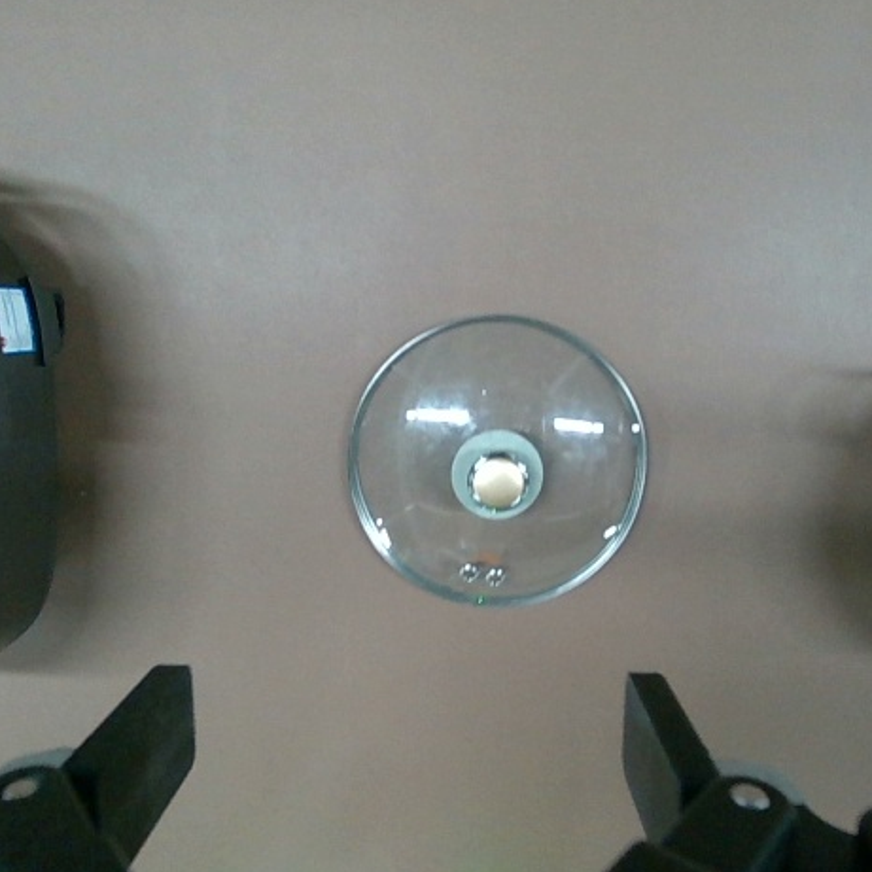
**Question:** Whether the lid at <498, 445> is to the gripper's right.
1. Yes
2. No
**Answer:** 1. Yes

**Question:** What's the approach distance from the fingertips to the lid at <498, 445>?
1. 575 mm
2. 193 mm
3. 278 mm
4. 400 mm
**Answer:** 4. 400 mm

